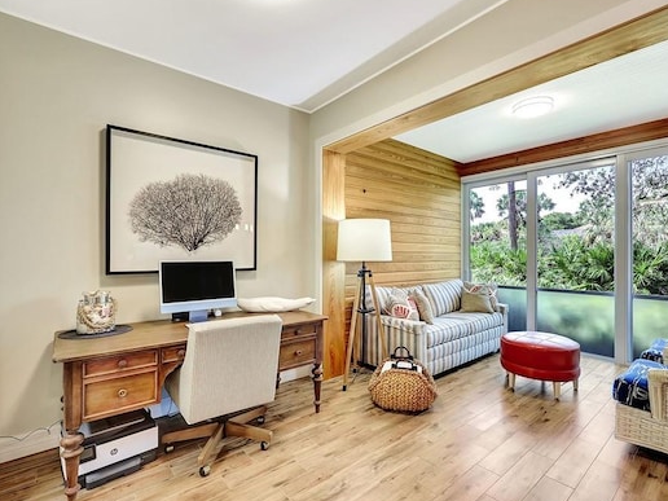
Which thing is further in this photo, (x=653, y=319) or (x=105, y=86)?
(x=653, y=319)

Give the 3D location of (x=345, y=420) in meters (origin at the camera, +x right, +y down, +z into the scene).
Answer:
(0.09, 1.27, 2.52)

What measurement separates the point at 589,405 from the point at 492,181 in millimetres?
3241

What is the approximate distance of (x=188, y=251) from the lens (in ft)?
8.87

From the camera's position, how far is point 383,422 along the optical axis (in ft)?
8.09

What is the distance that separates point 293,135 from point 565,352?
10.3 ft

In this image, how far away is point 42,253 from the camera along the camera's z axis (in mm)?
2202

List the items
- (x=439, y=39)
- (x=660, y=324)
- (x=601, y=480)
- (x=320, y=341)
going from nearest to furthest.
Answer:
(x=601, y=480) → (x=439, y=39) → (x=320, y=341) → (x=660, y=324)

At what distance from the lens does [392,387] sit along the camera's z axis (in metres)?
2.58

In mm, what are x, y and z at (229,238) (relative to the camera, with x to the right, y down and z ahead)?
(-861, -95, 2897)

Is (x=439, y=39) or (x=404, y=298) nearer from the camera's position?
(x=439, y=39)

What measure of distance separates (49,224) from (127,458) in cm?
149

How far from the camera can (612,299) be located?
374 cm

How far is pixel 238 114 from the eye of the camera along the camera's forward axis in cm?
303

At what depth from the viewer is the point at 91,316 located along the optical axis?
82.7 inches

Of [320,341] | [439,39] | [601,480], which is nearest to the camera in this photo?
[601,480]

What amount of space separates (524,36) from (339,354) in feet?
9.58

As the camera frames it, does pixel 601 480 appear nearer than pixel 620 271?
Yes

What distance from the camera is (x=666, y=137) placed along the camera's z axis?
338 centimetres

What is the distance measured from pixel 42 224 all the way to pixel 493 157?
5.04 metres

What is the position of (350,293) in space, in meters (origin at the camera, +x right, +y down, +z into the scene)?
(0.19, 0.47, 3.75)

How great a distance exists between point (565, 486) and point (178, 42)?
357cm

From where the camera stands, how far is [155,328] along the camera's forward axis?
2.32 metres
